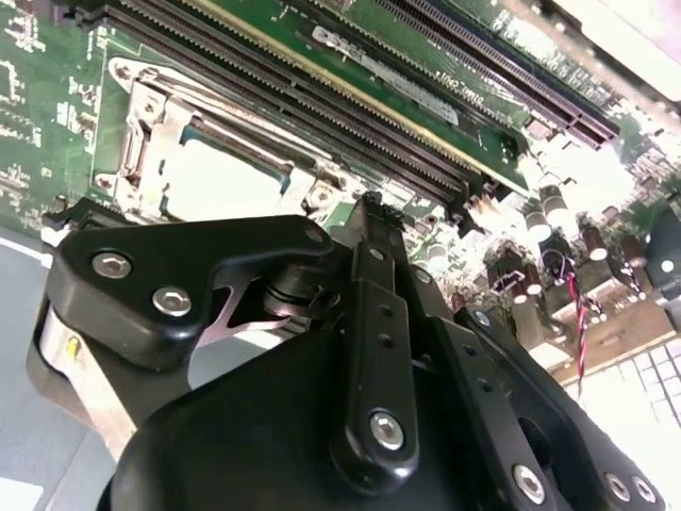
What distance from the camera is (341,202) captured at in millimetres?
169

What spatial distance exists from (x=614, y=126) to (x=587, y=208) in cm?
4.0

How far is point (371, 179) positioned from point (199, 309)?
103 millimetres

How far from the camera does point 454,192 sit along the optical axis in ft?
0.51

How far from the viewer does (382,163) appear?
154 mm

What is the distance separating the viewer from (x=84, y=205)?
188 millimetres

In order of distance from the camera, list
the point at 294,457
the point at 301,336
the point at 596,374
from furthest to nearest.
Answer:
the point at 596,374, the point at 301,336, the point at 294,457

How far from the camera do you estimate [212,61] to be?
0.14 m

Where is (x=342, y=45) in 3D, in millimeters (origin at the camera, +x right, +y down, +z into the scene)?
(1, -57, 114)

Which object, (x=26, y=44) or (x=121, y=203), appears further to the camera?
(x=121, y=203)

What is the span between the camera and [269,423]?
2.50 inches

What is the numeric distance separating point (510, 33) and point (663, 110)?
71 millimetres

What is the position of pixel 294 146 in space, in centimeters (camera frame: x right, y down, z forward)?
(-1.6, -3.9, 15.4)

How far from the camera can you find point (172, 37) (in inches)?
5.16

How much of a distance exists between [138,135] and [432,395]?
13.8 centimetres

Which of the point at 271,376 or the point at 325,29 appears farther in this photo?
the point at 325,29

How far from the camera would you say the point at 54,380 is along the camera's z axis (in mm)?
79

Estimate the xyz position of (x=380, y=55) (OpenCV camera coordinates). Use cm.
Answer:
(1.2, -5.8, 12.3)

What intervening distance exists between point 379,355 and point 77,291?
2.05 inches

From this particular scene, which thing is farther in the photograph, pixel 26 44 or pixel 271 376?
pixel 26 44

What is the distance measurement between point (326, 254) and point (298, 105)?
0.197 feet

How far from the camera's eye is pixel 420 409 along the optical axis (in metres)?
0.08

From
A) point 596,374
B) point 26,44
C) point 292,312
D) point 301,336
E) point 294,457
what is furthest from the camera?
point 596,374
